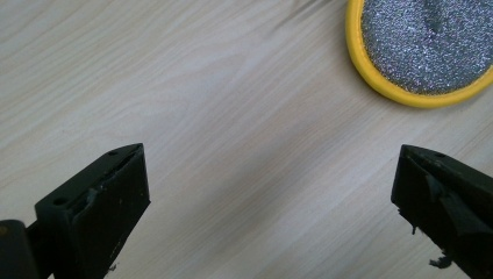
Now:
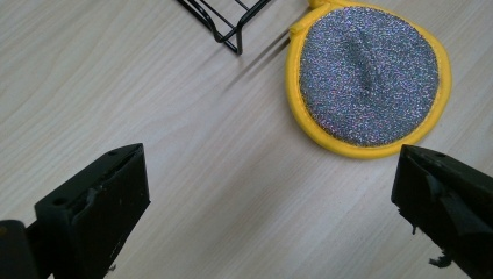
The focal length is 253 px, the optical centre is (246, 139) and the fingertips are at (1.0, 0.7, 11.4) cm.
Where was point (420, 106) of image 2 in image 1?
[485, 56]
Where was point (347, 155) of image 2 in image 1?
[399, 101]
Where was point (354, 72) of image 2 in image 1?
[421, 14]
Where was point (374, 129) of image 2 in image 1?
[434, 73]
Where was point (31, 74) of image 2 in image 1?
out of view
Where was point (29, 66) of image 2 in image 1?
out of view
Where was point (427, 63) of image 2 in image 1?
out of view
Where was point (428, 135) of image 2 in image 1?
[483, 94]
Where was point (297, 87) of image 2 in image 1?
[358, 24]
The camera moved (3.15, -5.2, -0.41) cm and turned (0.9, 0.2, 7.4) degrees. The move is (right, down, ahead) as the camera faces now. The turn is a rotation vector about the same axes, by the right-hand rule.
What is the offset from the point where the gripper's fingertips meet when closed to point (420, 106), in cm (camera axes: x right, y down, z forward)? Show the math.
Match in image 1: (485, 56)
Lens distortion: small
Corrected for the turn = (485, 56) rotated by (-0.9, -0.2, -7.4) degrees = (470, 31)
Shift in y = 31 - 106 = -75 px
Pixels from centre = 31 - 139 = -108 px
Depth = (focal length · move down - pixels from centre · move ahead) / shift = (253 · (-5.2) - (-108) · (-0.41)) / (-75) = (-1315.6 - 44.28) / (-75) = -1359.88 / (-75) = 18.1 cm
Right of the camera = (x - centre x) · depth / focal length = (420 - 246) · 18.1 / 253 = 12.4 cm
Down from the camera = (y - centre y) · depth / focal length = (106 - 139) · 18.1 / 253 = -2.4 cm
Offset = (right, down, depth) - fingertips = (12.4, -2.4, 18.1) - (1.0, 0.7, 11.4) = (11.4, -3.1, 6.7) cm
Between the fingers? no
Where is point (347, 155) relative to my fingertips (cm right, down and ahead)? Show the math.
Match in image 1: (399, 101)
Lens distortion: small
Corrected for the turn = (399, 101) rotated by (-0.9, -0.2, -7.4) degrees = (391, 86)
Shift in y = 86 - 155 = -69 px
Pixels from centre = 86 - 139 = -53 px
Depth = (focal length · move down - pixels from centre · move ahead) / shift = (253 · (-5.2) - (-53) · (-0.41)) / (-69) = (-1315.6 - 21.73) / (-69) = -1337.33 / (-69) = 19.4 cm
Right of the camera = (x - centre x) · depth / focal length = (347 - 246) · 19.4 / 253 = 7.7 cm
Down from the camera = (y - centre y) · depth / focal length = (155 - 139) · 19.4 / 253 = 1.2 cm
Offset = (right, down, depth) - fingertips = (7.7, 1.2, 19.4) - (1.0, 0.7, 11.4) = (6.7, 0.5, 8.0) cm
Between the fingers? no
